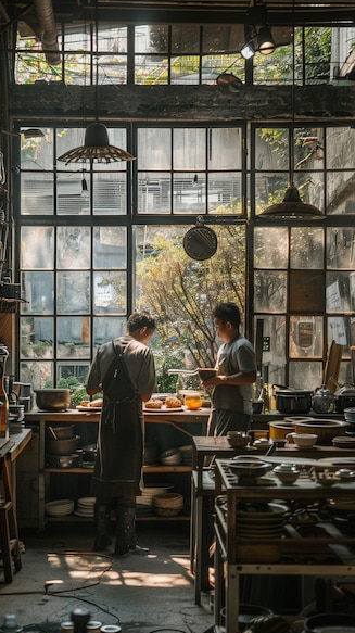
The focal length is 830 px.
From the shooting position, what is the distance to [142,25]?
8126 millimetres

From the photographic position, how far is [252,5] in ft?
22.0

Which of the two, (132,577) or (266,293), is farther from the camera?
(266,293)

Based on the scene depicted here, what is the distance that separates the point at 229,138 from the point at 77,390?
2905mm

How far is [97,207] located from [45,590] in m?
3.84

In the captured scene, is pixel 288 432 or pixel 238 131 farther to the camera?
pixel 238 131

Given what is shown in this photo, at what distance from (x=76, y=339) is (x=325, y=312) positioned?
8.08ft

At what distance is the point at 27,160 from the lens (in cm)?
819

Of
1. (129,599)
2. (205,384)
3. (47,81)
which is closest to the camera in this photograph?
(129,599)

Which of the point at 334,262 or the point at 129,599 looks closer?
the point at 129,599

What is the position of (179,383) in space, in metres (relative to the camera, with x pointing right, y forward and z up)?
(0.02, 8.07, -0.66)

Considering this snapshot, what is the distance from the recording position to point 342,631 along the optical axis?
347 centimetres

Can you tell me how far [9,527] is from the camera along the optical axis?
6450 millimetres

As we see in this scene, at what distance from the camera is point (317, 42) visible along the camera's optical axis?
8.12m

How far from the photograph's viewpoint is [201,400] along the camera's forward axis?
26.0ft

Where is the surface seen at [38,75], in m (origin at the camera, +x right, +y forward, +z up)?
(-1.36, 8.08, 2.36)

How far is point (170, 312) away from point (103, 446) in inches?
73.5

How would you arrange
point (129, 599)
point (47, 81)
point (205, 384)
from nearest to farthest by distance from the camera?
point (129, 599)
point (205, 384)
point (47, 81)

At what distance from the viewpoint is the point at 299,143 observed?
8163 mm

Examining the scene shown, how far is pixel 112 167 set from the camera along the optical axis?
820 centimetres

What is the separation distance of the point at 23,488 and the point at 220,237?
9.98ft

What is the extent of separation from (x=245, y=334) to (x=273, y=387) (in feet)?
1.88

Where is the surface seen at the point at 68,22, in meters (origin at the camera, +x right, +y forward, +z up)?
(-1.05, 7.98, 2.84)
